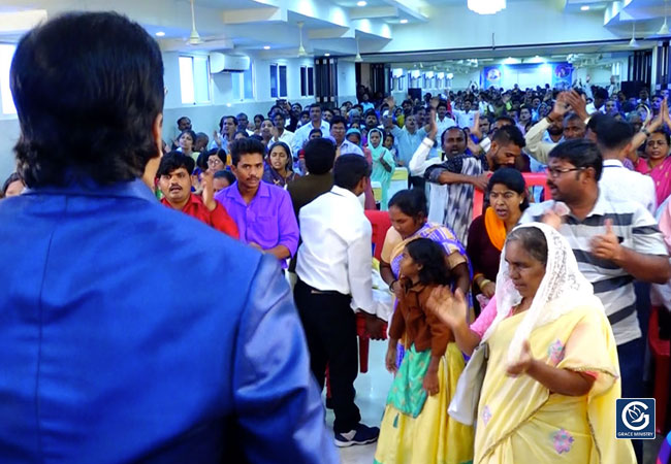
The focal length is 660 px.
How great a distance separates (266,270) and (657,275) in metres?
1.91

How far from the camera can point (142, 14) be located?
8445 mm

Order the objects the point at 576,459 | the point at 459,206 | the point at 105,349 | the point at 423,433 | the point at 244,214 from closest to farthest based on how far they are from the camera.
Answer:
the point at 105,349, the point at 576,459, the point at 423,433, the point at 244,214, the point at 459,206

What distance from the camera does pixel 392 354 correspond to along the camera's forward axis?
2986 mm

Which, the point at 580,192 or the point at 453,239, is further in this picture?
the point at 453,239

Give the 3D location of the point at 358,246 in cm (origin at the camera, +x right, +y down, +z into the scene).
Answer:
(11, 7, 310)

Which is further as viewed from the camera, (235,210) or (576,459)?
(235,210)

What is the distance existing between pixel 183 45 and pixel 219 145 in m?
2.99

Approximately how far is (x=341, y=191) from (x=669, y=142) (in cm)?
293

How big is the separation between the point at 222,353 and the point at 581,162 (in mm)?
1933

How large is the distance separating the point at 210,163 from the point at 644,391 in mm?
3604

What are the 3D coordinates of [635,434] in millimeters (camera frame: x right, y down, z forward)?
(1032, 698, 2285)

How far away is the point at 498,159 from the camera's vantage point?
14.1ft

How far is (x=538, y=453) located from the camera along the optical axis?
2.08 metres

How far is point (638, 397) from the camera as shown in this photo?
244 centimetres

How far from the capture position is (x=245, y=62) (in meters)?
13.6

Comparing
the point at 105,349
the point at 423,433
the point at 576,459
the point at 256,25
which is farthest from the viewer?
the point at 256,25

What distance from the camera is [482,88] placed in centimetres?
3719

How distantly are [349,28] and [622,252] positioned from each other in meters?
12.9

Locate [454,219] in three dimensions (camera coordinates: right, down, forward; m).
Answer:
(0.74, -0.08, 4.11)

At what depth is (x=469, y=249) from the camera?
3170mm

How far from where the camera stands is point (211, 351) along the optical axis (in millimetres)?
731
